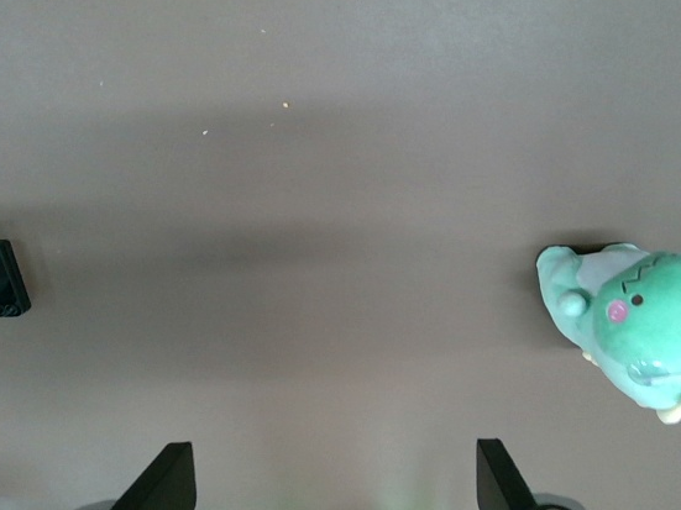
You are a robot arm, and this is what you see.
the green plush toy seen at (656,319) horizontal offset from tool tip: 0.219 m to the right
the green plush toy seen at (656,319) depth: 0.339 m
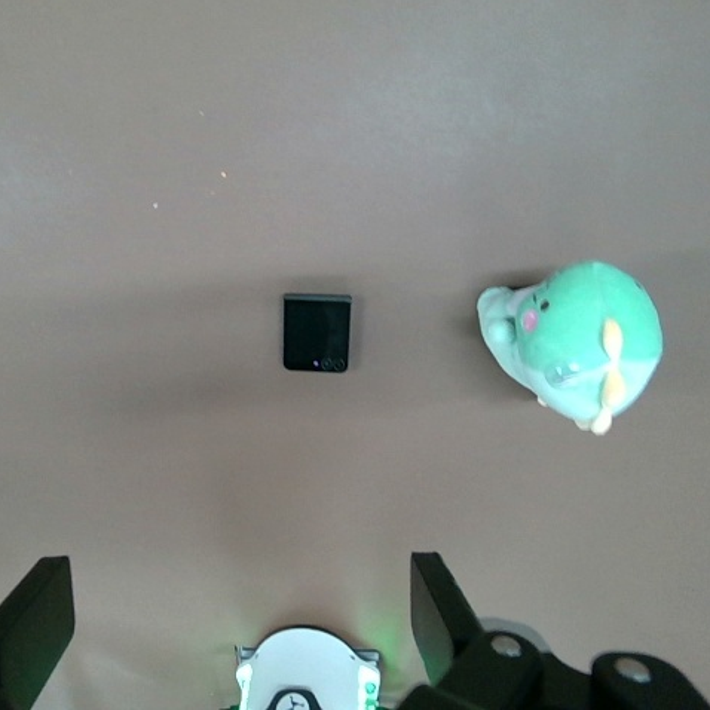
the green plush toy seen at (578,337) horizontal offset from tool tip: 0.232 m to the right
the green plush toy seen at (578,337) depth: 0.418 m
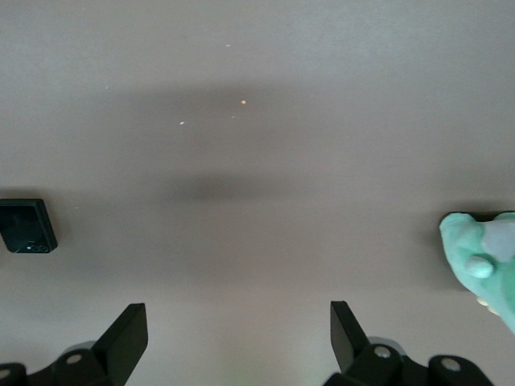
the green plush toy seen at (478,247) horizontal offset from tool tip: 0.250 m to the right
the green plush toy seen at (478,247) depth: 0.334 m
